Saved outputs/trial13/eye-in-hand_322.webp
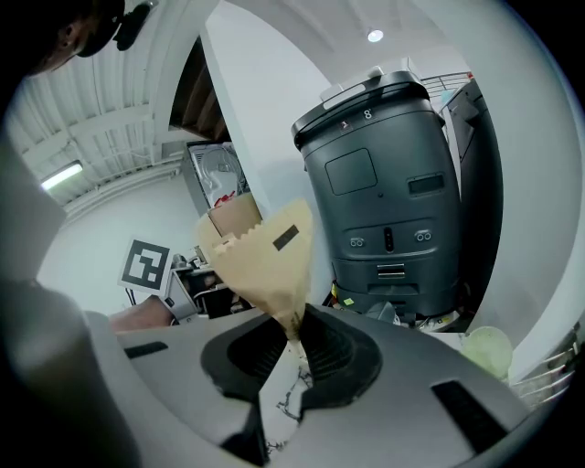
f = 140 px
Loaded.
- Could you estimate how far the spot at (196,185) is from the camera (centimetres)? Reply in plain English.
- The camera sees the spot at (196,185) at a depth of 118.8 cm.
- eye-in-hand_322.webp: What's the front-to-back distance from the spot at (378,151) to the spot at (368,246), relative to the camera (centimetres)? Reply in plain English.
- Compared with the spot at (378,151), the spot at (368,246) is farther from the lens by 13.7 cm.
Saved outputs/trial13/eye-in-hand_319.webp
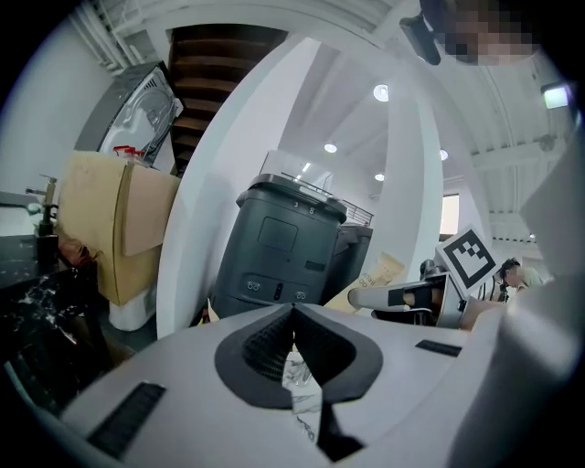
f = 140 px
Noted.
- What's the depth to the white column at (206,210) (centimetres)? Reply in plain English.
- From the lens, the white column at (206,210) is about 53.9 cm away.
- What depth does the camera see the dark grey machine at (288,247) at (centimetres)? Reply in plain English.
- The depth of the dark grey machine at (288,247) is 60.6 cm.
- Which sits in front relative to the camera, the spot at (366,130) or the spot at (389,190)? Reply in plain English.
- Of the spot at (366,130) and the spot at (389,190), the lower depth value goes to the spot at (389,190).
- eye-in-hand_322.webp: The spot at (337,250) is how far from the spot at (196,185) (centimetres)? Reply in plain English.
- As the crow flies, the spot at (196,185) to the spot at (337,250) is 144.4 cm.
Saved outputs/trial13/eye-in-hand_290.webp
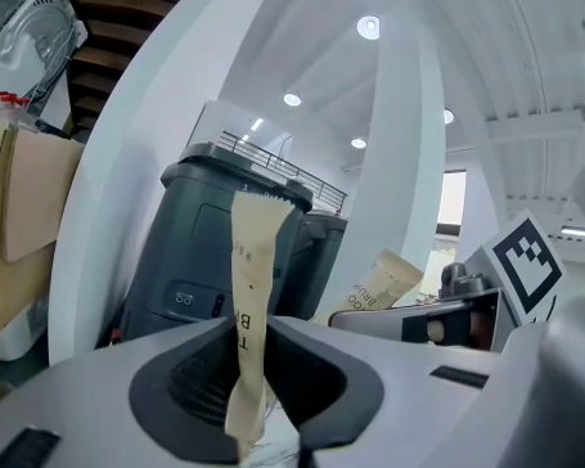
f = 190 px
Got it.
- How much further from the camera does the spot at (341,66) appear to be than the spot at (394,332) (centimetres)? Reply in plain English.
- Subtracting the depth of the spot at (394,332) from that of the spot at (341,66) gives 386.0 cm.
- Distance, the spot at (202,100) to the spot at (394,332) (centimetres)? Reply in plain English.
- As the crow flies, the spot at (202,100) to the spot at (394,332) is 189.3 cm.
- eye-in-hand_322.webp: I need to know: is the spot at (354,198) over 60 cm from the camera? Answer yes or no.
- no
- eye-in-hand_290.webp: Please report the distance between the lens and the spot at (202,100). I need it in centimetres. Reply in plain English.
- The camera is separated from the spot at (202,100) by 132.6 cm.
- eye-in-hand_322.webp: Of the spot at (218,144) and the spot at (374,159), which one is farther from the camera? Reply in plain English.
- Comparing the spot at (218,144) and the spot at (374,159), the more distant object is the spot at (218,144).
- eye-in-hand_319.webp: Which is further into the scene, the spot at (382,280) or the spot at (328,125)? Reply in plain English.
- Between the spot at (382,280) and the spot at (328,125), the more distant from the lens is the spot at (328,125).
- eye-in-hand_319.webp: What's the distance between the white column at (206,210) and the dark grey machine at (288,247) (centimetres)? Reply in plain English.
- Straight-line distance, the white column at (206,210) to the dark grey machine at (288,247): 39.6 cm.
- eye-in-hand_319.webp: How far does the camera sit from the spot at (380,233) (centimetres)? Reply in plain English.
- The spot at (380,233) sits 58.2 cm from the camera.
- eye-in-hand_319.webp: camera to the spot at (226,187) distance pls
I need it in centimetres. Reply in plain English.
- The distance between the lens and the spot at (226,187) is 70.2 cm.
